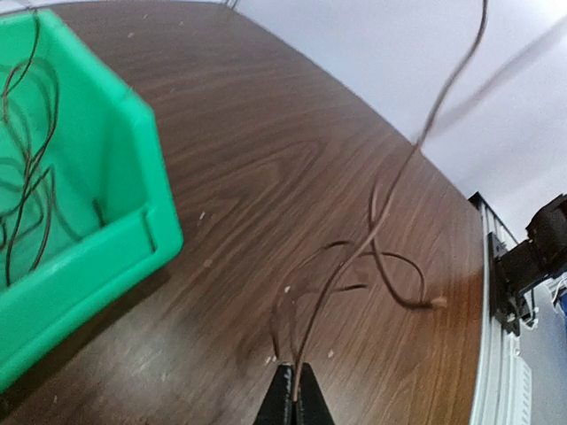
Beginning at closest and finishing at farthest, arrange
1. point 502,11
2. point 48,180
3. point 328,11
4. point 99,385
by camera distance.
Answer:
point 99,385, point 48,180, point 502,11, point 328,11

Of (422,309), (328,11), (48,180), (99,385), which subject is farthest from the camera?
(328,11)

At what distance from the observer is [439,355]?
217 mm

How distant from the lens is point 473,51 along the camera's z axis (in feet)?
1.334

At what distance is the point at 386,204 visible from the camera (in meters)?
0.314

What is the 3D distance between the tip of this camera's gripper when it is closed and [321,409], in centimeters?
3.1

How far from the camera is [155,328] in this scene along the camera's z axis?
134mm

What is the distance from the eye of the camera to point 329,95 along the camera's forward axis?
436 mm

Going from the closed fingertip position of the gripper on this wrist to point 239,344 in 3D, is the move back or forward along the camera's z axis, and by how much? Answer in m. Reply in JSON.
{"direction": "forward", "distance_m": 0.058}

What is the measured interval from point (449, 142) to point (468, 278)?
0.309 meters

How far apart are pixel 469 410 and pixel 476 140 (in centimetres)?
47.4

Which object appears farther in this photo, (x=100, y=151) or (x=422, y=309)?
(x=422, y=309)

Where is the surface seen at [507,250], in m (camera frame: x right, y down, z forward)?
(0.385, 0.051, 0.436)

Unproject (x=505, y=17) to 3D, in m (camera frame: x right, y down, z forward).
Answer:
(0.373, -0.356, 0.343)

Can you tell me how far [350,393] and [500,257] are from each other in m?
0.365

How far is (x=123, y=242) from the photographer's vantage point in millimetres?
111

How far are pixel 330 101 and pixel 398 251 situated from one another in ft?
0.856

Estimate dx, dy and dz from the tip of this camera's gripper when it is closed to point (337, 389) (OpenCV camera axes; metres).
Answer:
(0.027, 0.049, 0.067)

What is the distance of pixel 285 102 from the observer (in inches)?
13.61

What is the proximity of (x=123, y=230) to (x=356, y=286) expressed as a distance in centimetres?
16.8

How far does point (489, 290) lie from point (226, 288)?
347mm

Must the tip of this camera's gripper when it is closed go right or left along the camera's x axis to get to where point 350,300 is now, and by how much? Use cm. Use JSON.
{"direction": "right", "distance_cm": 4.2}

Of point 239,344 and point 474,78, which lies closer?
point 239,344

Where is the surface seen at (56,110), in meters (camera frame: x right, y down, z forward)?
(-0.138, -0.065, 0.130)

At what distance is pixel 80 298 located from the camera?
0.307 feet

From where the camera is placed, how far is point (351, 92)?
50.3 cm

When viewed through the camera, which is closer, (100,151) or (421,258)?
(100,151)
